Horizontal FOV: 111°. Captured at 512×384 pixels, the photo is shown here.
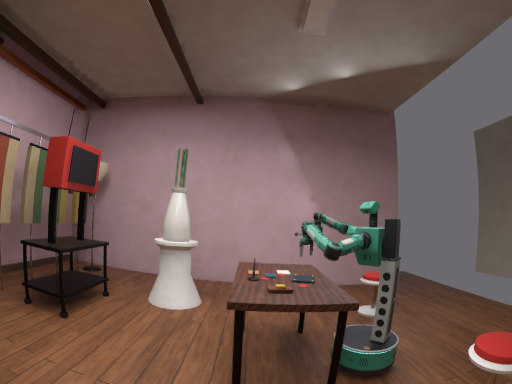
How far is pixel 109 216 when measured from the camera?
480.4 centimetres

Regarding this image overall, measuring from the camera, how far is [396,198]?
4.912 m

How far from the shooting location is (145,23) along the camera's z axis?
2.752 m

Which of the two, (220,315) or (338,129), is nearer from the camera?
(220,315)

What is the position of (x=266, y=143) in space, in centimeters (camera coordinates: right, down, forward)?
(20.0, -92.5, 497.7)

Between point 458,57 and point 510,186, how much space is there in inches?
146.43

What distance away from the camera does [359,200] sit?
4.898 meters

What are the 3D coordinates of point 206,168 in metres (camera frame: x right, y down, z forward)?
(-0.935, -0.444, 4.918)

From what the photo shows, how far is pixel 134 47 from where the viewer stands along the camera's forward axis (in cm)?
327.3

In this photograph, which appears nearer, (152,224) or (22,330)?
(22,330)

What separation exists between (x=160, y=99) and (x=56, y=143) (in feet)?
9.913

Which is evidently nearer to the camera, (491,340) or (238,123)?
(491,340)

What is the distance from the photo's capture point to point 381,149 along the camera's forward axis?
500.3 cm

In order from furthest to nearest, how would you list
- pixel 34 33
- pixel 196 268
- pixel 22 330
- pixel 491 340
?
pixel 196 268, pixel 34 33, pixel 22 330, pixel 491 340

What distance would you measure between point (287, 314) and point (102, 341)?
2240 mm

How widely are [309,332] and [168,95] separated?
4948mm

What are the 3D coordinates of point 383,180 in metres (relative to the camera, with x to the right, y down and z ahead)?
(2.593, -0.234, 4.942)

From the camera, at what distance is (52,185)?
2.325 m

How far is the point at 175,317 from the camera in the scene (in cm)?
275.9

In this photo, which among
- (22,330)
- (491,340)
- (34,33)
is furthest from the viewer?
(34,33)

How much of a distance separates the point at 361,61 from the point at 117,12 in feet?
11.379

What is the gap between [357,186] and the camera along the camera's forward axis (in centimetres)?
492.3

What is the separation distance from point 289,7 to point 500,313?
483.8cm
